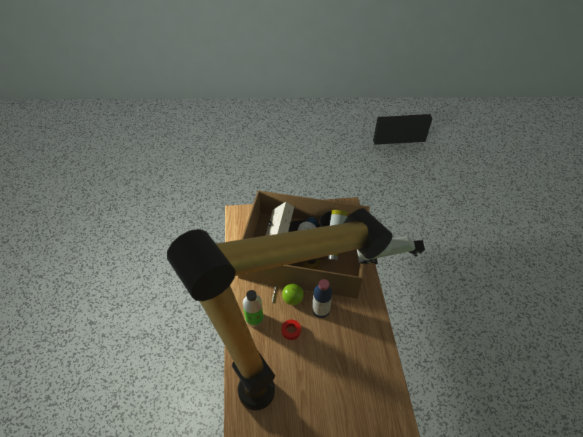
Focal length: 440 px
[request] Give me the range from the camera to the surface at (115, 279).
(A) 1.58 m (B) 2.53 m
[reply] B
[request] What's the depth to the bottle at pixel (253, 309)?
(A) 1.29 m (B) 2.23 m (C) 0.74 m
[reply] A
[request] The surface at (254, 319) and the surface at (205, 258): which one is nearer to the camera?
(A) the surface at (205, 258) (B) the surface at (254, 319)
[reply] A
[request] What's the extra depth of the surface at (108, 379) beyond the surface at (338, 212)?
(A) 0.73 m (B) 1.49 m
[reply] A
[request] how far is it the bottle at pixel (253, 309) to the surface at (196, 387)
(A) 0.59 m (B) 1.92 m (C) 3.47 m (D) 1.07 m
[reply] D
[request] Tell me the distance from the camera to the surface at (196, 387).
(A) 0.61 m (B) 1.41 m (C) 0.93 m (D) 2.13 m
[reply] D
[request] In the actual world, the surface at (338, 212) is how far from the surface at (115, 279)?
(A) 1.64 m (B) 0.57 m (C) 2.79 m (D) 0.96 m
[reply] A
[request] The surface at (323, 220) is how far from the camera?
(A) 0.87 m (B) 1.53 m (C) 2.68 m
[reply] B
